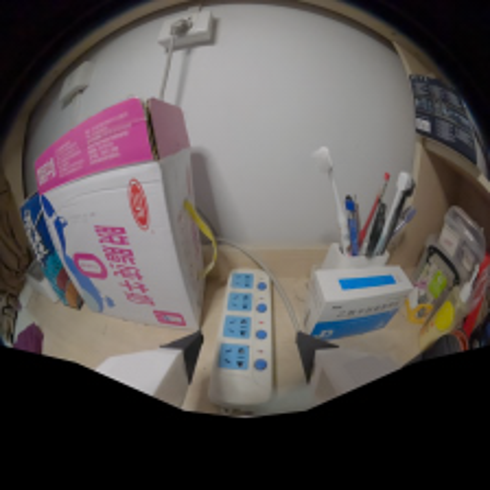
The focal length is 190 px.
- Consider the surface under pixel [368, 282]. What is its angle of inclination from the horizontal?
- Around 6°.
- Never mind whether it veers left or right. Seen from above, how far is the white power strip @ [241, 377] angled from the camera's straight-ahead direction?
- Around 3°.
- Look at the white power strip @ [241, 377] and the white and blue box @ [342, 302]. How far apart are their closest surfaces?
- Around 44 millimeters.
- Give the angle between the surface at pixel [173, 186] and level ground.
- Around 90°.
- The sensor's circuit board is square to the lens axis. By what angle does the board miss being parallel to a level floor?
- Around 55°.
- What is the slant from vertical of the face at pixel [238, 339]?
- Around 88°.
